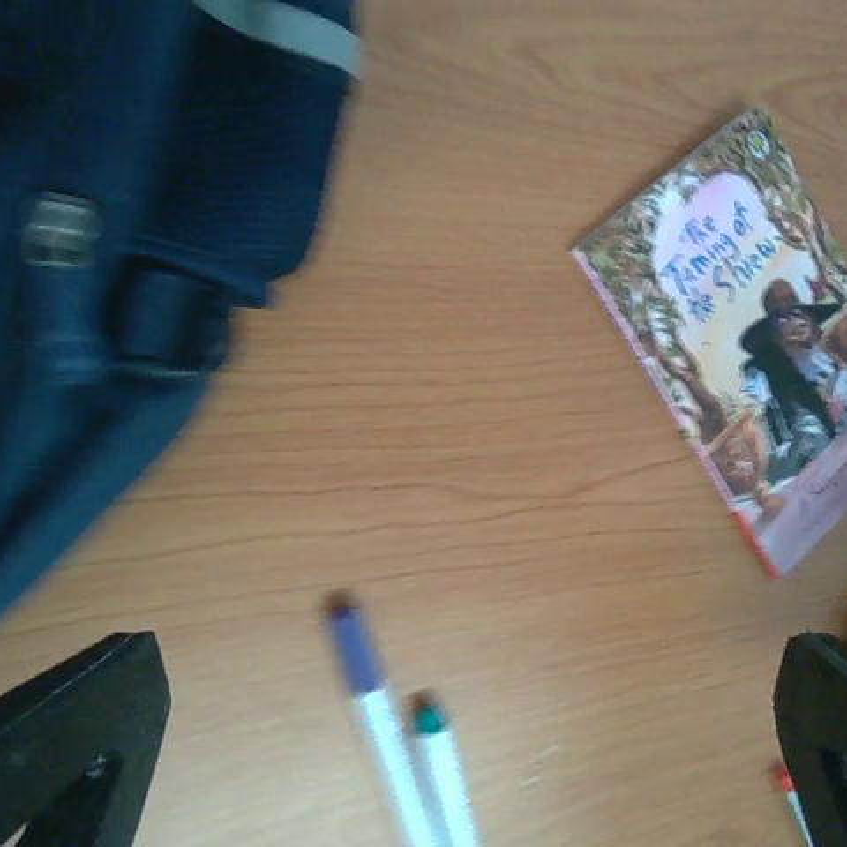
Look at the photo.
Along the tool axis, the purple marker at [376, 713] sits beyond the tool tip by 0.11 m.
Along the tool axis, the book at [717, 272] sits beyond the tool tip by 0.26 m.
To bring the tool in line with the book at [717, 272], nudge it right.
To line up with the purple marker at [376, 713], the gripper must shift left.
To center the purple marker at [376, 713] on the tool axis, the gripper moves 0.03 m to the left and 0.13 m down.
